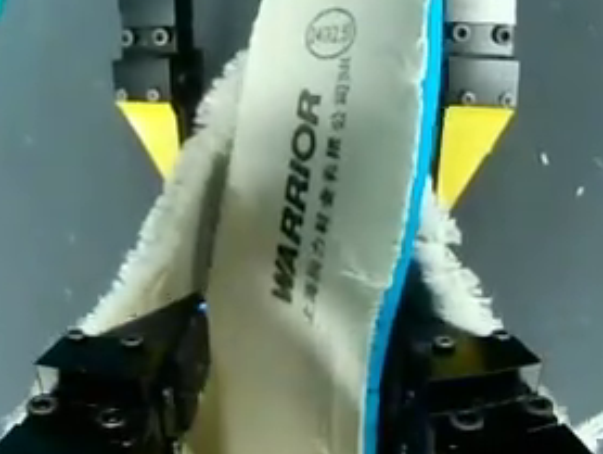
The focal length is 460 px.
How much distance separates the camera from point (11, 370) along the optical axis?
18.0cm

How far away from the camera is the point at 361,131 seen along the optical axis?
0.321 ft

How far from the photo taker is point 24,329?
0.592 feet

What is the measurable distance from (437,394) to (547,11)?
159mm

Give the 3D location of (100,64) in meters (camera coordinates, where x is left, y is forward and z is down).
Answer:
(0.092, 0.186, -0.071)

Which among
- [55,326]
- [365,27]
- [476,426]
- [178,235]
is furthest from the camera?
[55,326]

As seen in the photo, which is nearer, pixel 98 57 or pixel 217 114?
pixel 217 114

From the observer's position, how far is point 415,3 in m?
0.087

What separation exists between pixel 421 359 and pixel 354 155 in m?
0.046

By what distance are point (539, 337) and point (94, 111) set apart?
20.1 centimetres

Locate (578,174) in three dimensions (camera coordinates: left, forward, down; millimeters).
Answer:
(-103, 148, -15)

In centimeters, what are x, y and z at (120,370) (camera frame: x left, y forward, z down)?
(3.5, 8.2, 2.9)

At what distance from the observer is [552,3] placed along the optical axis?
0.506ft

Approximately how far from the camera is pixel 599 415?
0.452ft

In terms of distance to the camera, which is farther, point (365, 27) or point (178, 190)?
point (178, 190)

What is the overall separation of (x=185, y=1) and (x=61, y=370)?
110 mm

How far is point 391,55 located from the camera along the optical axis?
0.092 meters

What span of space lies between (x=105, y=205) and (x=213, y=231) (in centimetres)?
7.8

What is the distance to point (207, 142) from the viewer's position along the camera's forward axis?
0.125 metres

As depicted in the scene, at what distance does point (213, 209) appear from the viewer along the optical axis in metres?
0.126

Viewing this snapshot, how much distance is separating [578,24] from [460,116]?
0.095m

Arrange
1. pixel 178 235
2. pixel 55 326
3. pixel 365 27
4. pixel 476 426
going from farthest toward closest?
pixel 55 326
pixel 178 235
pixel 365 27
pixel 476 426

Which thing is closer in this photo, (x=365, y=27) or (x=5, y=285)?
(x=365, y=27)
